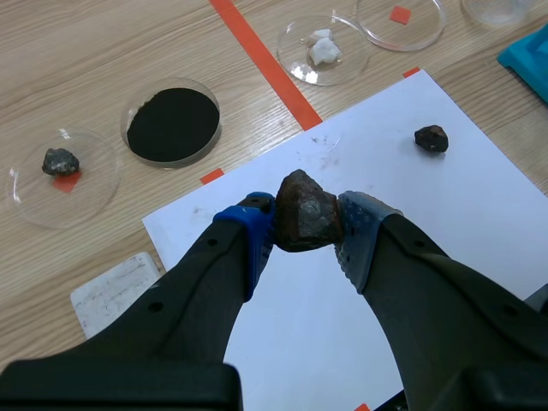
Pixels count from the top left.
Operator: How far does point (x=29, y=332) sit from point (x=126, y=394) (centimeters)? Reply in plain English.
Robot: The 3D distance between point (x=126, y=394) and point (x=29, y=332) comes to 25.8 centimeters.
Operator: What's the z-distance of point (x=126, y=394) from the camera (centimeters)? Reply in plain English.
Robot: The depth of point (x=126, y=394) is 4.7 centimeters.
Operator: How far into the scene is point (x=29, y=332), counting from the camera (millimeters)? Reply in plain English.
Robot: Point (x=29, y=332) sits 241 millimeters from the camera.
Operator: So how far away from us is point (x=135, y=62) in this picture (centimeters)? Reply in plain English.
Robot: Point (x=135, y=62) lies at roughly 32.7 centimeters from the camera.
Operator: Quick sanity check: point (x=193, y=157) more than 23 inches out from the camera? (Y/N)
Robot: N.
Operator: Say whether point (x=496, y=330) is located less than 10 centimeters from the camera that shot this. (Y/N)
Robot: Y.
